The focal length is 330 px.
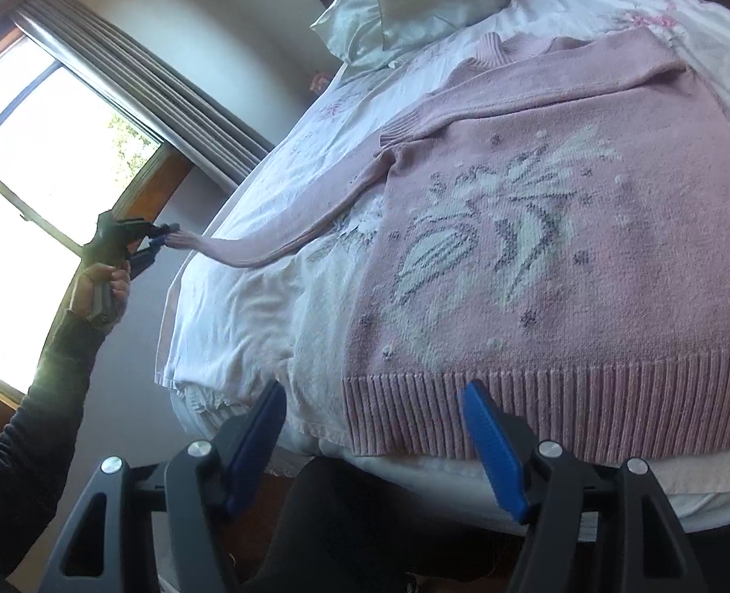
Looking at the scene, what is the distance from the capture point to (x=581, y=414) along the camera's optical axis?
168 millimetres

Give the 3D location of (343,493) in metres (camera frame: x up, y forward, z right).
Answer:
(-0.223, 0.318, -0.026)

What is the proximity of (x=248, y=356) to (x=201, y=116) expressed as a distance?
1.34 m

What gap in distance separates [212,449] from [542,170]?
317 mm

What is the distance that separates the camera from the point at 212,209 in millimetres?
1365

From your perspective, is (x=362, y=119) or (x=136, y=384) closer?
(x=362, y=119)

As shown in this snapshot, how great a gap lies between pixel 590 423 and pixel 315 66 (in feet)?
8.06

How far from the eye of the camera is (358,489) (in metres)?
0.33

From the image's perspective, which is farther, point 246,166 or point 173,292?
point 246,166

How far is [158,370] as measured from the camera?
68.2cm

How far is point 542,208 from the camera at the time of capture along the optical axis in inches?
9.25

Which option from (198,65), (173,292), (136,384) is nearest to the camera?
(173,292)

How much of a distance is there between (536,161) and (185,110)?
1509 mm

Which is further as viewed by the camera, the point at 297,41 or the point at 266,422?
the point at 297,41

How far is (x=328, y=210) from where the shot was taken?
1.568 ft

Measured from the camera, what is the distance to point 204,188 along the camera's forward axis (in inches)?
52.59

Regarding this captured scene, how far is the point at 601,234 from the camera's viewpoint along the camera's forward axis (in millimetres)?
190

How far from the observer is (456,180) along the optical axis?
1.084 feet

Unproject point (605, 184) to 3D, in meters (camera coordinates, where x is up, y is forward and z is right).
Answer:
(0.094, 0.199, 0.196)

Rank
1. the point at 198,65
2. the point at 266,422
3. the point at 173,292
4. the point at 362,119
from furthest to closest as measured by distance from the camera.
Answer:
the point at 198,65, the point at 173,292, the point at 362,119, the point at 266,422

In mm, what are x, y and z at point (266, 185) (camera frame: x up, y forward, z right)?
(257, 696, -229)

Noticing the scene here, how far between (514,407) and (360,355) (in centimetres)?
14.9

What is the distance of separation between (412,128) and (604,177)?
1.039 ft
